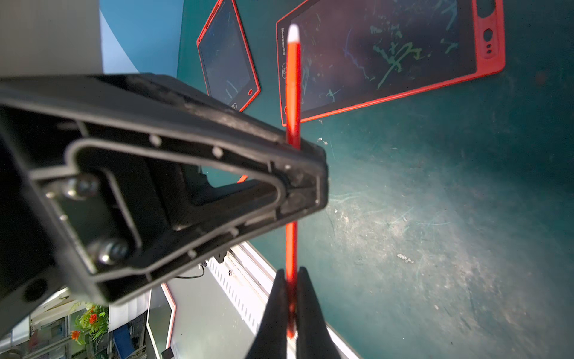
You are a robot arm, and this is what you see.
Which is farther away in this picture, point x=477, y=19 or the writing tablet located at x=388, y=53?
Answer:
The writing tablet located at x=388, y=53.
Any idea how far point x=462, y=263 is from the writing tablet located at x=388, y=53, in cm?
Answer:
Approximately 18.8 cm.
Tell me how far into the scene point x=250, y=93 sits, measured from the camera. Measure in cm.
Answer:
Approximately 33.4 cm.
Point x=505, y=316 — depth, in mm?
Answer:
Approximately 151 mm.
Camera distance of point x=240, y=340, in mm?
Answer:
Approximately 368 mm.
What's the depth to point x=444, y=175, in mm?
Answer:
Approximately 172 mm.
